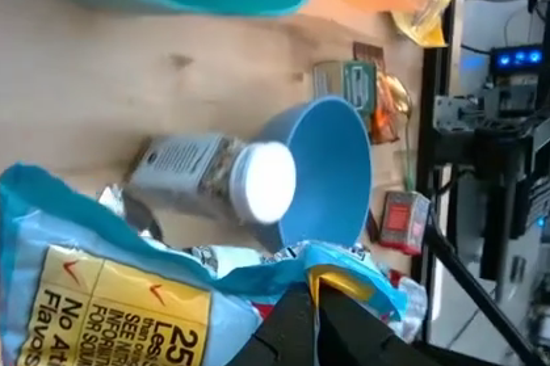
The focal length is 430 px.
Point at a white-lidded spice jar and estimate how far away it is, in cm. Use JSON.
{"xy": [213, 175], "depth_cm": 23.7}
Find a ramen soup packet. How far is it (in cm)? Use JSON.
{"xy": [125, 319], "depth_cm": 9.4}
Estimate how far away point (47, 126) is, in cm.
24.3
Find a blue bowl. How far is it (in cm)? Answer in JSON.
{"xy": [320, 129], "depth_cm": 38.7}
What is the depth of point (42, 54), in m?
0.236
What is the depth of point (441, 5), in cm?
53.8
